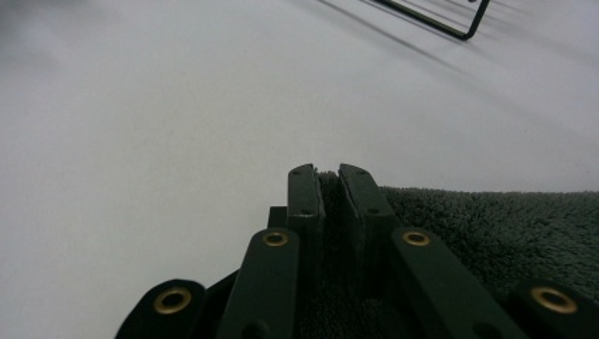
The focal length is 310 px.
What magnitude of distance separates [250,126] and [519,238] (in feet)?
0.455

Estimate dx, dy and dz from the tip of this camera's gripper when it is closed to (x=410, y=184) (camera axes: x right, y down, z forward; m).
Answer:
(0.047, -0.001, 0.040)

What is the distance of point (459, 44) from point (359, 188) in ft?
0.538

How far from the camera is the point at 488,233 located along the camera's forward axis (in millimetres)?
113

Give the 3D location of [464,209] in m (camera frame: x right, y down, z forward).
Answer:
(0.065, 0.015, 0.119)

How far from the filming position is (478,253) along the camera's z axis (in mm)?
111

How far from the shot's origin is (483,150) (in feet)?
0.518

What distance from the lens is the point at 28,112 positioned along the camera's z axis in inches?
8.06

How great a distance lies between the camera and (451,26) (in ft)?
0.685

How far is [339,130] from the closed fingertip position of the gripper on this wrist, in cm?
7.0

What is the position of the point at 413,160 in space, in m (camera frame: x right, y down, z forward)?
(0.060, -0.005, 0.159)

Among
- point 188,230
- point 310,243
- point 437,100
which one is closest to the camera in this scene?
point 310,243

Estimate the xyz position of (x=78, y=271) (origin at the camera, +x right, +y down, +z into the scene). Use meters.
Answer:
(-0.105, 0.049, 0.145)

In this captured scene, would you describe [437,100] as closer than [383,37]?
Yes

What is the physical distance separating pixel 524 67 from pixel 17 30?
0.383 meters

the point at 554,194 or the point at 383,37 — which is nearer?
the point at 554,194

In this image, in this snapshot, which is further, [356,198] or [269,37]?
[269,37]

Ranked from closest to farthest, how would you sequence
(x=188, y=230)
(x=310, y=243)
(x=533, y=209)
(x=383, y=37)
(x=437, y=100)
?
(x=310, y=243) < (x=533, y=209) < (x=188, y=230) < (x=437, y=100) < (x=383, y=37)

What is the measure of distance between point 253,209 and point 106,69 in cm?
16.3

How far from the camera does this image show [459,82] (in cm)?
18.2

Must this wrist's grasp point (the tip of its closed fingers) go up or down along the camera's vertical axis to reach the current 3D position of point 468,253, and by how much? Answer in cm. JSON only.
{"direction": "down", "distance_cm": 2.2}

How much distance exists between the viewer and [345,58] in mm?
203

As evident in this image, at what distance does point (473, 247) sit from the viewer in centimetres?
11.2

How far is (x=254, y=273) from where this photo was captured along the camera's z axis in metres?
0.061

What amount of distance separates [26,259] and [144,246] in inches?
2.38

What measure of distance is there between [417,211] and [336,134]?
0.067 meters

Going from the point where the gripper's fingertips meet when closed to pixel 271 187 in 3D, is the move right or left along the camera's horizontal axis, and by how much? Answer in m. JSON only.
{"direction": "left", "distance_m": 0.023}
